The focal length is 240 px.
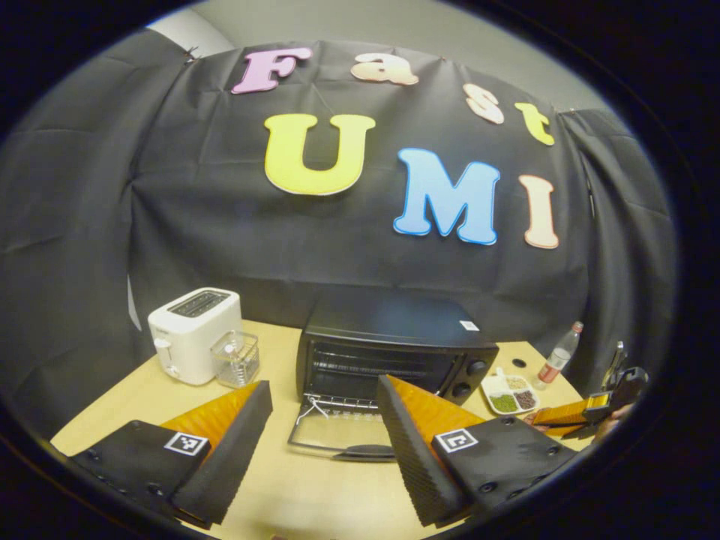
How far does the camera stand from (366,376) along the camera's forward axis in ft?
1.581

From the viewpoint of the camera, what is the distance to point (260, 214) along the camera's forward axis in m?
0.637

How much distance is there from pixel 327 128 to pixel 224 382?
0.813m

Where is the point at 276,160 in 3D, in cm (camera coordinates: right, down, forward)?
(-23.1, -37.1, 60.6)

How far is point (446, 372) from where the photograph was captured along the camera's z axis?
1.276 ft

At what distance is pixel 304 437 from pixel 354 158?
765 millimetres

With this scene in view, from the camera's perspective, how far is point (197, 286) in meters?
0.672

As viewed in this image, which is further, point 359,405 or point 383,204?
point 383,204

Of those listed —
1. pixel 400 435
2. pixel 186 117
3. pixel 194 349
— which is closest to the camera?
pixel 400 435

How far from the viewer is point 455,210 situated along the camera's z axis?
67.8 centimetres

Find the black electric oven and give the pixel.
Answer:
(397, 349)

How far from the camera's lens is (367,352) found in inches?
19.32

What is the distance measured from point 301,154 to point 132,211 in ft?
2.139

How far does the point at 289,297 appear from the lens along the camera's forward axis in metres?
0.700

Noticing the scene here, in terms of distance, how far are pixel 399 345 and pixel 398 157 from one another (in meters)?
0.583

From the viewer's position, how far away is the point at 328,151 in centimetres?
63.1

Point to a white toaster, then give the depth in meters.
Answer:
[194,334], 0.342 meters

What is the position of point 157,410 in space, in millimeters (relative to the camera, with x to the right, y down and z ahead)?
(-359, 304, 247)

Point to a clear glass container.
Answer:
(235, 359)

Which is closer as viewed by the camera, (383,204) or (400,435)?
(400,435)
